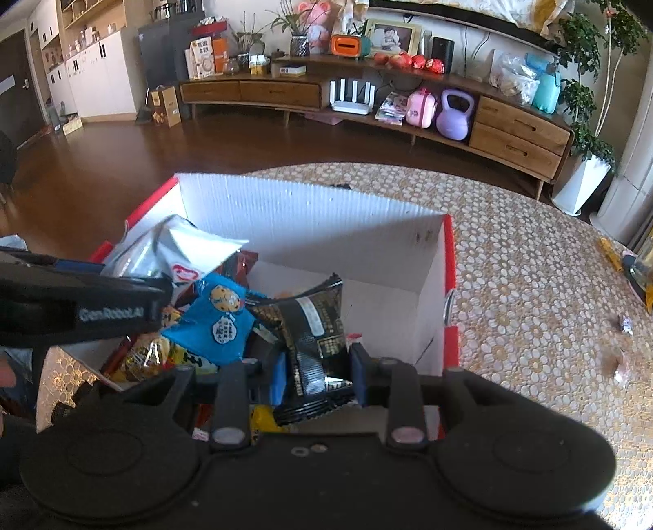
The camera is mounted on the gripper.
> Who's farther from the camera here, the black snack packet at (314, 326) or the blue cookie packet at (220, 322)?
The blue cookie packet.
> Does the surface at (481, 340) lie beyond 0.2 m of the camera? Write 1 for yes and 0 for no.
1
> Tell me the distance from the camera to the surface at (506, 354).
Approximately 0.265 m.
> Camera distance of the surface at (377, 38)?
Approximately 1.356 m.
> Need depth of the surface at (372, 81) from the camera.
Approximately 1.482 m.
